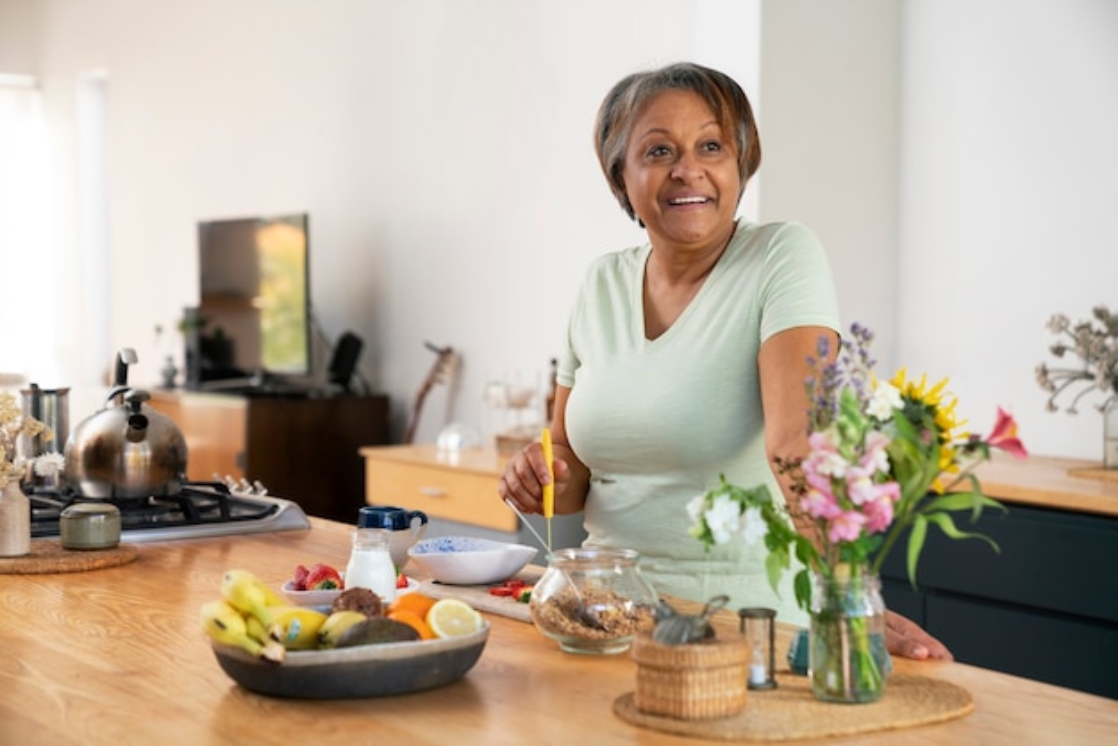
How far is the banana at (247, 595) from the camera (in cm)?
152.3
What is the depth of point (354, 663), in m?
1.495
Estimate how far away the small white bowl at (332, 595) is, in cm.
184.5
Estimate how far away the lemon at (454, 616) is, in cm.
159.9
